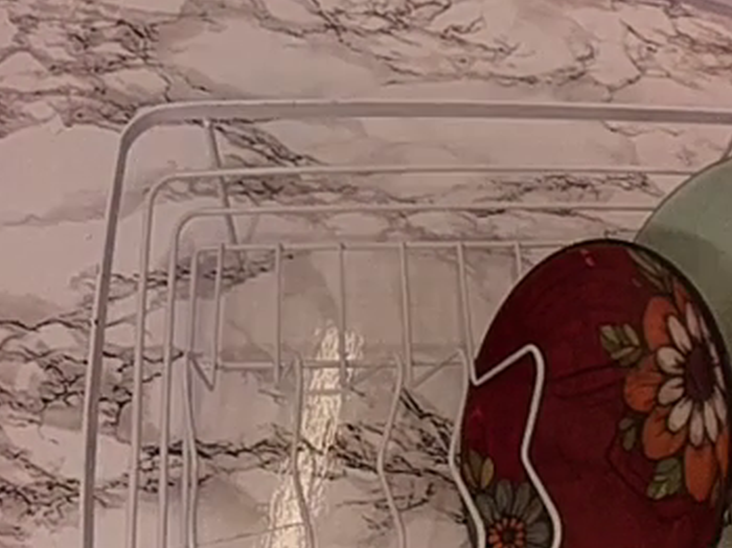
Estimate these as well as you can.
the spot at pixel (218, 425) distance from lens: 34 centimetres.
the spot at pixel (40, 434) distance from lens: 33 centimetres.
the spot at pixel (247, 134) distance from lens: 41 centimetres.
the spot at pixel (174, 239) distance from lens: 38 centimetres.
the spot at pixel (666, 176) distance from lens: 41 centimetres.
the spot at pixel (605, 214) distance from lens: 40 centimetres.
